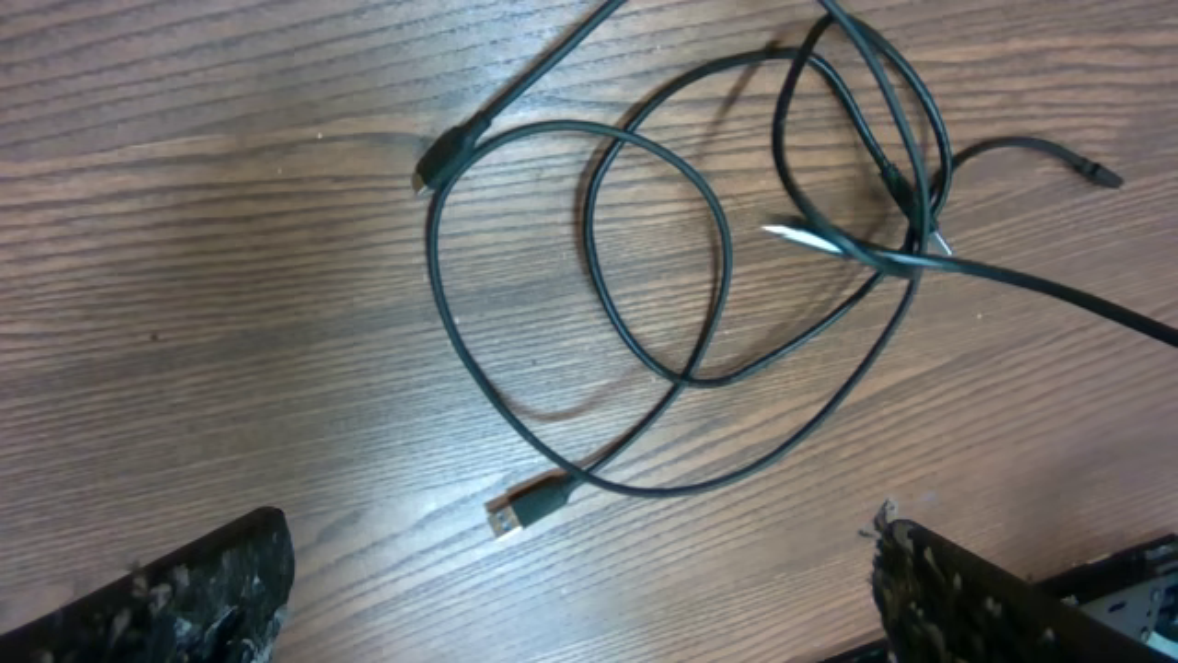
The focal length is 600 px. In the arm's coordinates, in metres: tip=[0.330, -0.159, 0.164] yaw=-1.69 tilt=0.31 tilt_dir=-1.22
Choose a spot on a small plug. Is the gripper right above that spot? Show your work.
Small plug: at (534, 500)
Spot straight below the gripper: (476, 289)
Offset right in the picture ≈ 0.023 m
Offset up in the picture ≈ -0.104 m
Picture right, in the arm's axes = (cos(yaw), sin(yaw)) = (cos(-1.69), sin(-1.69)) = (-0.119, -0.993)
Picture up, in the arm's axes = (-sin(yaw), cos(yaw)) = (0.993, -0.119)
Move = offset right · picture right + offset up · picture up = 0.023 · (-0.119, -0.993) + (-0.104) · (0.993, -0.119) = (-0.106, -0.010) m
Goal = tip + move = (0.330, -0.159) + (-0.106, -0.010) = (0.224, -0.169) m
Length of the move = √((-0.106)² + (-0.010)²) = 0.106 m
Lined up (within 0.02 m)? 0.106 ≥ 0.02, so no
